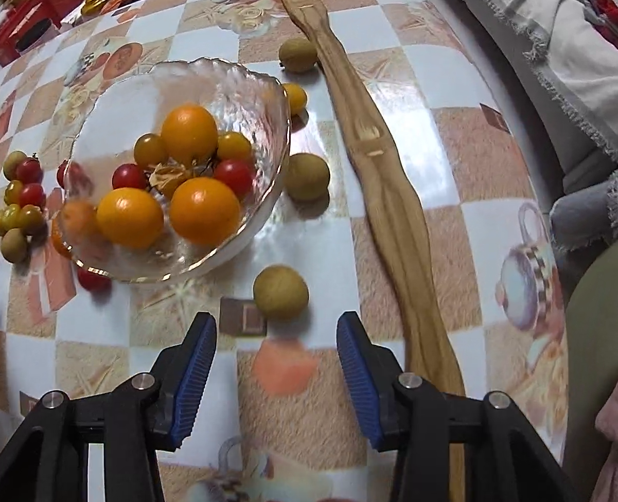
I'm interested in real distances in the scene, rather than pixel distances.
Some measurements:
how far away is the spot at pixel (x=290, y=476) from the spot at pixel (x=148, y=159)
Tell me briefly. -> roughly 19.5 cm
Farther one, the spot at pixel (x=290, y=476) or the spot at pixel (x=148, y=159)? Tell me briefly. -> The spot at pixel (x=148, y=159), I'd say.
What's the distance to the spot at pixel (x=217, y=148) from the camera position? Tell me briefly. -> I'd say 16.6 cm.
For this image, determine the depth of the spot at pixel (x=252, y=74). Tell me briefly. -> Approximately 14.0 cm.
From where this photo was taken, how far away is the spot at pixel (x=523, y=138)? Tell me briefly. -> Depth: 77.9 cm.
Which of the spot at pixel (x=149, y=15) and the spot at pixel (x=466, y=199) is at the greater distance from the camera? Tell me briefly. -> Probably the spot at pixel (x=149, y=15).
